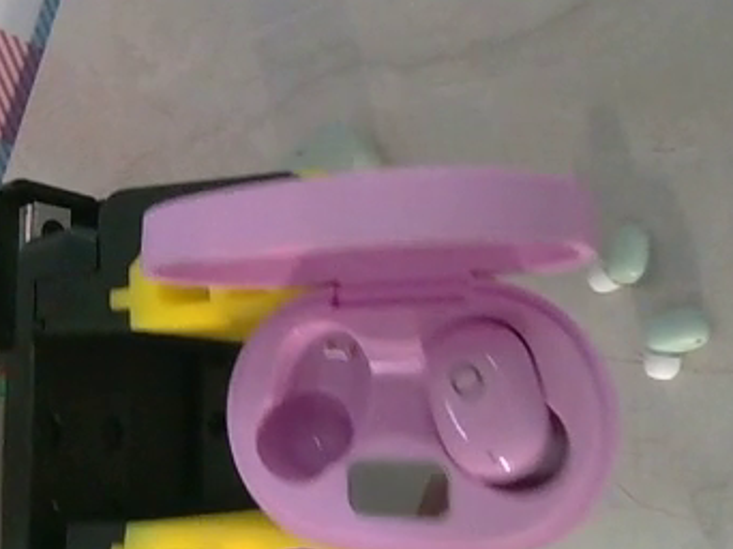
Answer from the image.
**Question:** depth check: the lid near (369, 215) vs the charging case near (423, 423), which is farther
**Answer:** charging case

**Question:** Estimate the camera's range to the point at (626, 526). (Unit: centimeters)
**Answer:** 30

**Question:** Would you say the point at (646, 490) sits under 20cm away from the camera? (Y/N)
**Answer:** N.

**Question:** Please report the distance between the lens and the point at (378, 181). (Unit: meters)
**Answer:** 0.09

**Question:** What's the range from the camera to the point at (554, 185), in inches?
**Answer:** 4

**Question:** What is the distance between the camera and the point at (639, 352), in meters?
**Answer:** 0.32

